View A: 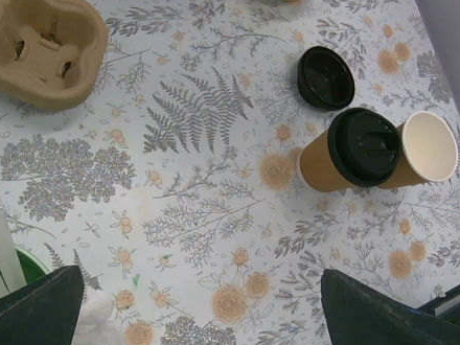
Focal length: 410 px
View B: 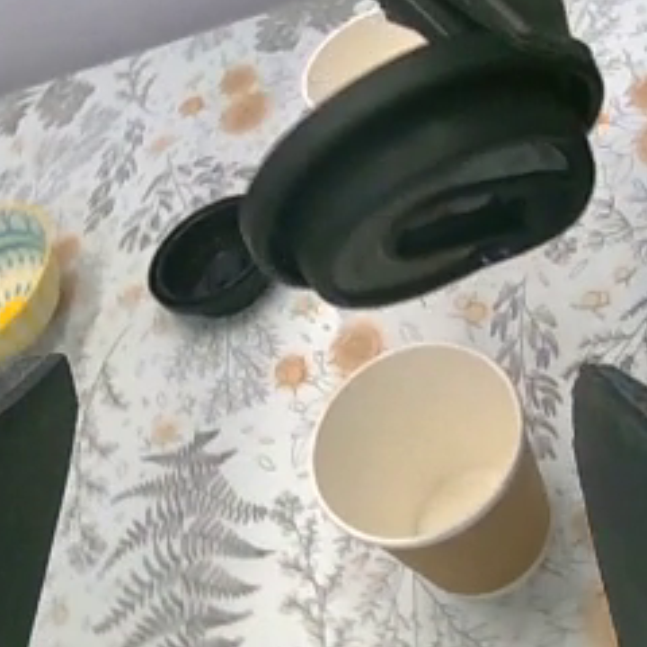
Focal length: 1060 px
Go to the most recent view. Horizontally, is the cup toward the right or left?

right

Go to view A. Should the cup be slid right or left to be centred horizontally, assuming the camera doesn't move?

left

